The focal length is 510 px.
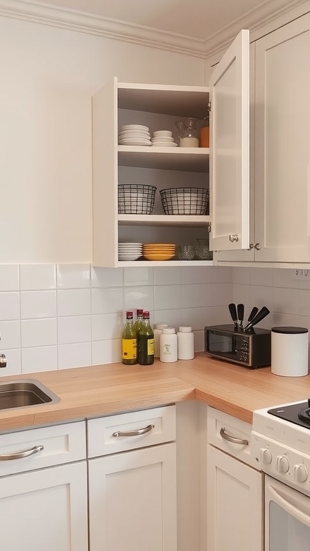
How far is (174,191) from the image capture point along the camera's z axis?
2.23 metres

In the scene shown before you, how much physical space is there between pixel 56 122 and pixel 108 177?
0.36m

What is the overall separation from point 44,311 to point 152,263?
1.68ft

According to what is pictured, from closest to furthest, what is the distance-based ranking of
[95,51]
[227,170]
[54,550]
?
[54,550], [227,170], [95,51]

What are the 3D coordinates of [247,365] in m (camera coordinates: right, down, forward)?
(0.40, 0.39, 2.16)

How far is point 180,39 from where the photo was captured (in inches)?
94.9

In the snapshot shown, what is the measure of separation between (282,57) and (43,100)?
38.7 inches

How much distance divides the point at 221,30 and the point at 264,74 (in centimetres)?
46

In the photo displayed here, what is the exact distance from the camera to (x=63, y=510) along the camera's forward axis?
163cm

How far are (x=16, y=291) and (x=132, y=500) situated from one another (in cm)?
95

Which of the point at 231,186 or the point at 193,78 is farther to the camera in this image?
the point at 193,78

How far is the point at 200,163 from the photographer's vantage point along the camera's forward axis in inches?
92.5

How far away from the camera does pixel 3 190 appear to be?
6.88ft

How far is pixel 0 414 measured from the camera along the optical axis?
1.54 m

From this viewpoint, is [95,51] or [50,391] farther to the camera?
[95,51]

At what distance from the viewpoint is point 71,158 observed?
224 cm

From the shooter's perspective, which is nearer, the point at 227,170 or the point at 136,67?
the point at 227,170

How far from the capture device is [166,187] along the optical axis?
2.48 metres

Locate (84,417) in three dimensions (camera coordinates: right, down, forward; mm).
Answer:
(-233, 472, 1661)

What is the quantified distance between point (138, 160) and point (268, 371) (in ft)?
3.52

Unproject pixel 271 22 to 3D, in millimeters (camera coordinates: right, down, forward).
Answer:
(463, -1003, 2045)

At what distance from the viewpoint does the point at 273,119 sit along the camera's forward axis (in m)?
1.97

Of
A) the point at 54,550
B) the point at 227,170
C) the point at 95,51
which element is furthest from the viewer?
the point at 95,51
